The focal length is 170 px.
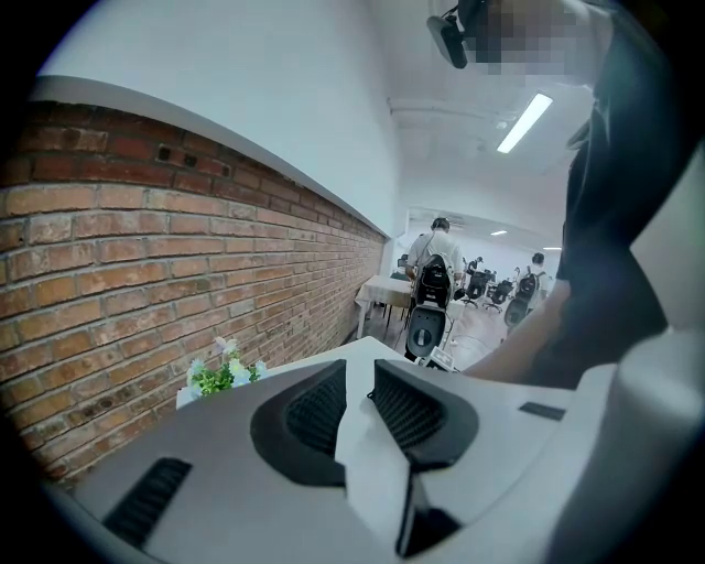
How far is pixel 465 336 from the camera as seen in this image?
2694 mm

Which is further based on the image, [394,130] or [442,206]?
[442,206]

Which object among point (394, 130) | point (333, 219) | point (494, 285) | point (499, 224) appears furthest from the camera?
point (494, 285)

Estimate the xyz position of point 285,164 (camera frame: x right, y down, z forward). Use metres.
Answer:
(-0.224, -0.385, 0.461)

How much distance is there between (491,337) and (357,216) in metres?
3.527

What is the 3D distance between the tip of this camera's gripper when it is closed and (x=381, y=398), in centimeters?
2.9

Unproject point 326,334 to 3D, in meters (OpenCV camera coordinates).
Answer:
(-0.234, 0.446, 1.368)

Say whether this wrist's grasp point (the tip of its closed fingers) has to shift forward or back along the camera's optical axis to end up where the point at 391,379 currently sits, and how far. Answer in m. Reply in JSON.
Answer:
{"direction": "back", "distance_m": 0.019}

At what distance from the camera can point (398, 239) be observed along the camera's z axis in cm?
334.2

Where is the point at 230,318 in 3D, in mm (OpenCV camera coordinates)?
(-446, 134, 517)

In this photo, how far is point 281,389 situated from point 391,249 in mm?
3303

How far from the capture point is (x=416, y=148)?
7.791 ft

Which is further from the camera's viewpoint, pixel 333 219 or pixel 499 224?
pixel 499 224

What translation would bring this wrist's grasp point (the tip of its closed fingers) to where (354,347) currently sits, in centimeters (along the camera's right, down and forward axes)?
(-0.8, 24.2, 60.9)

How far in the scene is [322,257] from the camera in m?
1.074

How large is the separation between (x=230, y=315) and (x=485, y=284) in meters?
5.364

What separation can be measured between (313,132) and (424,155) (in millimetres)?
3086

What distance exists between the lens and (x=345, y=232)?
1345 millimetres

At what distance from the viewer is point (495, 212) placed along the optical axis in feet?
8.089

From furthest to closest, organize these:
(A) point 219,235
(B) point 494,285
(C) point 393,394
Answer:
(B) point 494,285 > (A) point 219,235 > (C) point 393,394

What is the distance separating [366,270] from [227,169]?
1.949m

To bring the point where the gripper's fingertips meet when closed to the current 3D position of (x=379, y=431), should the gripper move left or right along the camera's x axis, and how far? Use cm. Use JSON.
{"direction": "right", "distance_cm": 5.9}

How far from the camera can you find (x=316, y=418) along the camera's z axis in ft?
0.252

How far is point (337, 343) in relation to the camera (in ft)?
5.512

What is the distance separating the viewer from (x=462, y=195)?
2.598 m

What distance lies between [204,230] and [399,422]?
0.594 m
